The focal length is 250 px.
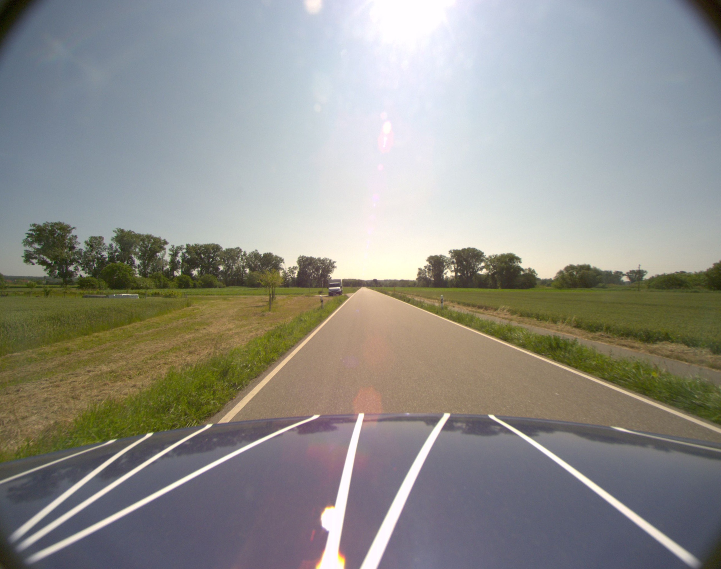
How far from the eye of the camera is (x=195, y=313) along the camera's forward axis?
19.9 m

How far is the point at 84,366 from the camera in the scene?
23.0 ft

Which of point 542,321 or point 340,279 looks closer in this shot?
point 542,321

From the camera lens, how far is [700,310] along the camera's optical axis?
19.3 metres

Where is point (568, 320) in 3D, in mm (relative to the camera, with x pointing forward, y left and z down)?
(11957, -9735, 1569)

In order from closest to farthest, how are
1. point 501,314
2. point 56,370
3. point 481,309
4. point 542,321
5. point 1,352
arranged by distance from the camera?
point 56,370, point 1,352, point 542,321, point 501,314, point 481,309

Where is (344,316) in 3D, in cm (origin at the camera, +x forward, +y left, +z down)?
(1323, 90, 153)

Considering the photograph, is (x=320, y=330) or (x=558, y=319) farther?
(x=558, y=319)

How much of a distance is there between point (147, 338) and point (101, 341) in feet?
4.69

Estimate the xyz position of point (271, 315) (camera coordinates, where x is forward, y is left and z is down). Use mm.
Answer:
(19030, 6814, 2138)

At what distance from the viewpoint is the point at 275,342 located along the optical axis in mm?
6685

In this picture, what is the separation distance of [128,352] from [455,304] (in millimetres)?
23126

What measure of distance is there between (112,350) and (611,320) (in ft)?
66.7

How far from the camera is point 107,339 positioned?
1021 centimetres

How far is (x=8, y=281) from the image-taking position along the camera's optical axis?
48.0 metres

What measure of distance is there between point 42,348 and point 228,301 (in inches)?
1114

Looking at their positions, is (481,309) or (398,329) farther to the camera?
(481,309)

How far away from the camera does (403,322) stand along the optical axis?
1122 cm

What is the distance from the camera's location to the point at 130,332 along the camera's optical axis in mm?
11477

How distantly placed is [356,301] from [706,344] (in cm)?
2015

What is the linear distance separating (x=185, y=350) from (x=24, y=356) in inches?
179

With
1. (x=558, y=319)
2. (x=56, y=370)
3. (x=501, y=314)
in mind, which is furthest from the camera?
(x=501, y=314)

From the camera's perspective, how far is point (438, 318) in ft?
42.0
